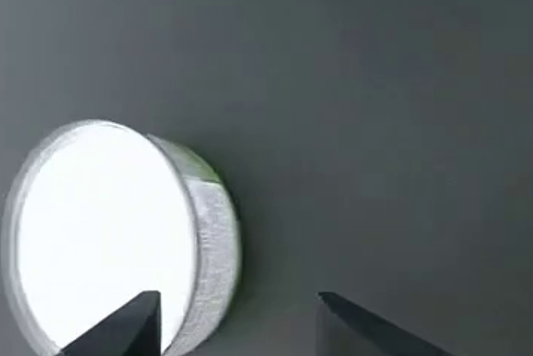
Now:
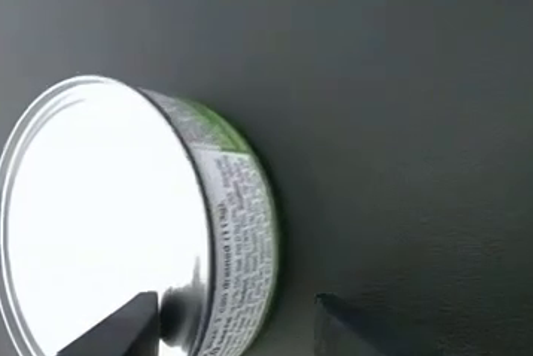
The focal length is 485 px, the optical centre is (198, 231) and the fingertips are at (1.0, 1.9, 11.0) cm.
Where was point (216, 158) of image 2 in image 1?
[198, 188]
